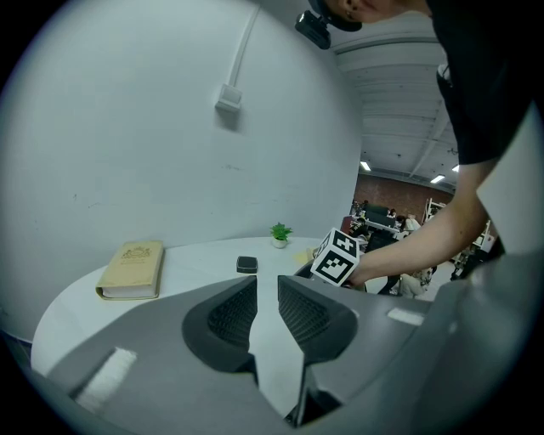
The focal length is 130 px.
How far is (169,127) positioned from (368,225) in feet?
13.621

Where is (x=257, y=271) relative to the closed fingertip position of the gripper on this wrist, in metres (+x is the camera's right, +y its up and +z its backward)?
(-0.043, -0.130, -0.285)

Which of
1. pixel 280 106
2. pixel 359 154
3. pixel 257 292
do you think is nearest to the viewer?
pixel 257 292

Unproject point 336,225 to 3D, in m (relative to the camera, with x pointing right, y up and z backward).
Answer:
(0.851, -0.132, -1.507)

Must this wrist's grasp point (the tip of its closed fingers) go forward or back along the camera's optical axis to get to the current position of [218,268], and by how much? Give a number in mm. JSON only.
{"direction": "forward", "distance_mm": 268}

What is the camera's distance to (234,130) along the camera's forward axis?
17.75 inches

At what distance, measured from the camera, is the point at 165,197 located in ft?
1.207

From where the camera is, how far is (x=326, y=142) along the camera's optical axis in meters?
0.903

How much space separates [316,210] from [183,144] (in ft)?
3.292

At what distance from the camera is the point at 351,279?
23.0cm

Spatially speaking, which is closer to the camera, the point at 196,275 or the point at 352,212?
the point at 196,275

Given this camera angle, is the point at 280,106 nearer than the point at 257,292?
No

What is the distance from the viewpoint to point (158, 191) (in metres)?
0.348

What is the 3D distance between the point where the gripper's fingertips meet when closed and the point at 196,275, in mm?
329

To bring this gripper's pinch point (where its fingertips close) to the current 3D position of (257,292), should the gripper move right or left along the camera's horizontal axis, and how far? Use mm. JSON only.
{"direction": "left", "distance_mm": 37}

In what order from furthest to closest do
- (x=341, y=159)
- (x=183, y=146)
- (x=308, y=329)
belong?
1. (x=341, y=159)
2. (x=183, y=146)
3. (x=308, y=329)

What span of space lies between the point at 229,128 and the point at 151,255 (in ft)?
1.693

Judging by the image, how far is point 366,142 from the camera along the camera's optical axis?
279.1 centimetres

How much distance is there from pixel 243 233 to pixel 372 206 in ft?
13.195

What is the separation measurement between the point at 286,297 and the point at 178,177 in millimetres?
476

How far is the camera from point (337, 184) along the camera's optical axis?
4.023 ft

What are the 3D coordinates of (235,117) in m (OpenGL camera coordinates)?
(-0.135, 0.392, -0.434)

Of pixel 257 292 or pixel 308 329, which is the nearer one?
pixel 308 329

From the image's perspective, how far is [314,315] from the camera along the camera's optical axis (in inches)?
2.45

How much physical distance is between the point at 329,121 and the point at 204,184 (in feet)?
3.539

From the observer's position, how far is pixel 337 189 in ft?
4.143

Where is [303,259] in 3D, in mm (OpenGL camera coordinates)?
(141, -179, -491)
